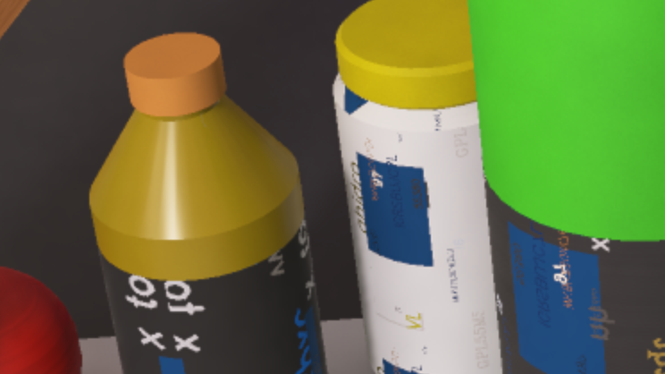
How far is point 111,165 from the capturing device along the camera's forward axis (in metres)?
0.677

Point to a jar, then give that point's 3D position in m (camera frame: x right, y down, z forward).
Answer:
[419,195], at (0.028, 0.003, 0.696)

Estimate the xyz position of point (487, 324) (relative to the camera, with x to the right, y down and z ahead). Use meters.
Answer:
(0.051, 0.045, 0.722)

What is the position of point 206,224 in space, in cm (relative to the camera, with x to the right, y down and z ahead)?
(-3.8, 1.1, 66.0)

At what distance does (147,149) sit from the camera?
0.664m

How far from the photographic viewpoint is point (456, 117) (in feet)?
2.243

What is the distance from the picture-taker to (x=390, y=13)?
2.336ft

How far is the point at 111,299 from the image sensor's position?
0.694 metres

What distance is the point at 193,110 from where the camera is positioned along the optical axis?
0.659 metres

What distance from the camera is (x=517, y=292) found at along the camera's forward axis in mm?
573

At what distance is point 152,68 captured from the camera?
65.8 centimetres
